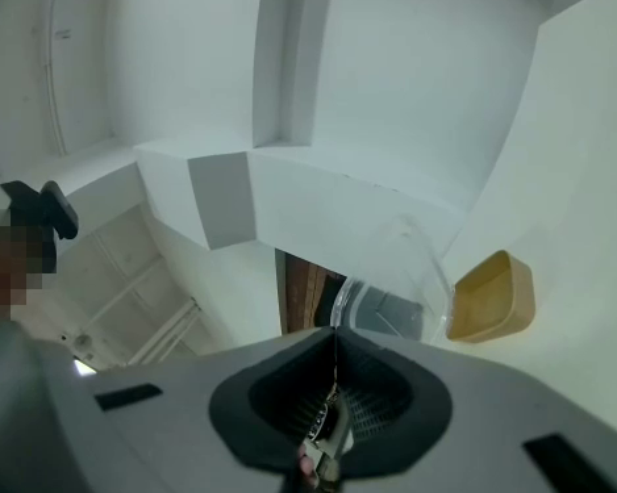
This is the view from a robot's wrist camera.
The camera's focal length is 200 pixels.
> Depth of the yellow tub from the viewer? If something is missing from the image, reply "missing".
The depth is 23.9 cm.
